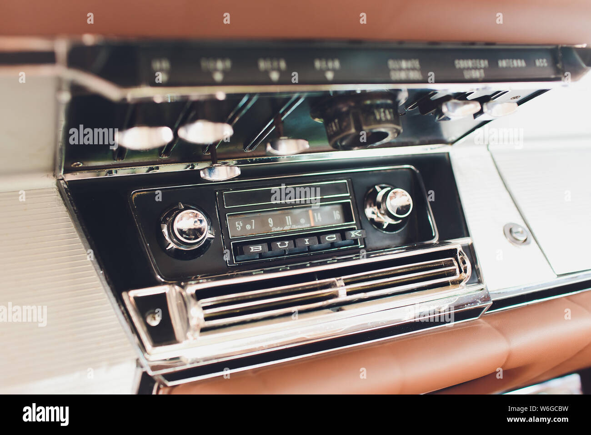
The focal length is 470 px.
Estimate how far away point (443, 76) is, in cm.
29.3
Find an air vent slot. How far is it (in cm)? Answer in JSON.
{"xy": [329, 285], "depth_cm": 34.8}
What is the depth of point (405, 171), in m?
0.421
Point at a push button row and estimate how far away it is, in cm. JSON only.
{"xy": [299, 245], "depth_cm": 36.2}
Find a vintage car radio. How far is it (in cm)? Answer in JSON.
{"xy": [282, 220], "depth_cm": 36.4}
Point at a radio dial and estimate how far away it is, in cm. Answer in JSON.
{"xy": [186, 231], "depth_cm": 33.9}
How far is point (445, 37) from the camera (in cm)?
28.7
